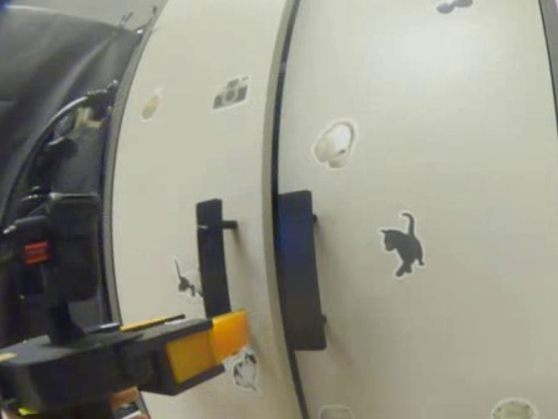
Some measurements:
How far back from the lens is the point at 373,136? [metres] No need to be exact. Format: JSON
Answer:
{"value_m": 0.34}
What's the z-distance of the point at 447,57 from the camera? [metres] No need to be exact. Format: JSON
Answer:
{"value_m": 0.32}
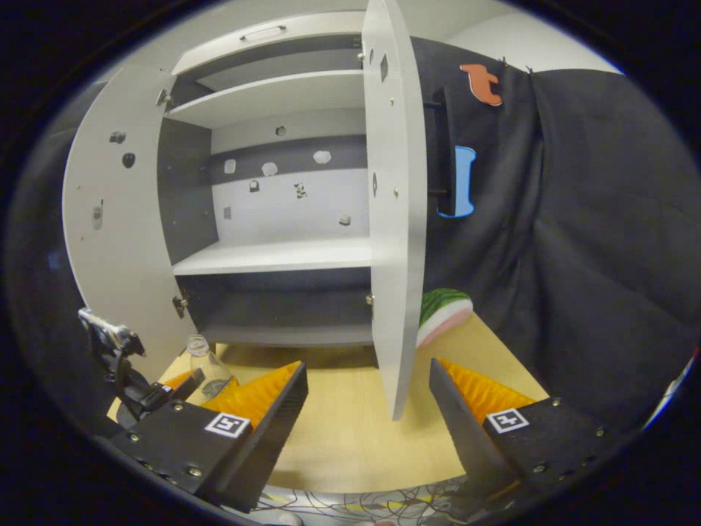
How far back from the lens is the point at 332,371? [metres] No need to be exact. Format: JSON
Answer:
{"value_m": 0.58}
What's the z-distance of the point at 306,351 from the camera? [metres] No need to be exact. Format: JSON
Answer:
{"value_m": 0.67}
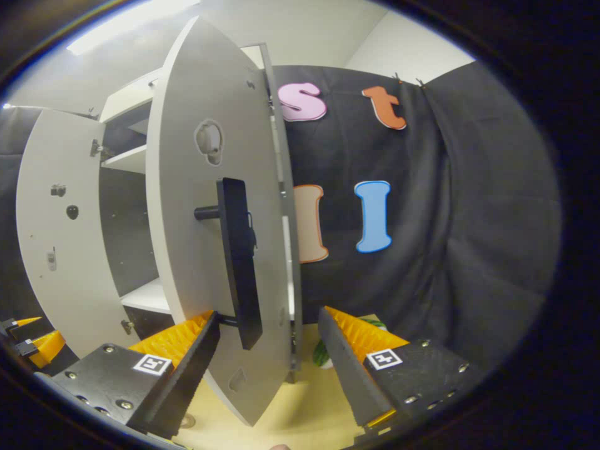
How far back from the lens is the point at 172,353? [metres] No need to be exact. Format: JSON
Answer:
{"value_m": 0.07}
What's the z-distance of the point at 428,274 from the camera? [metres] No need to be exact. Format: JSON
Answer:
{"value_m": 0.75}
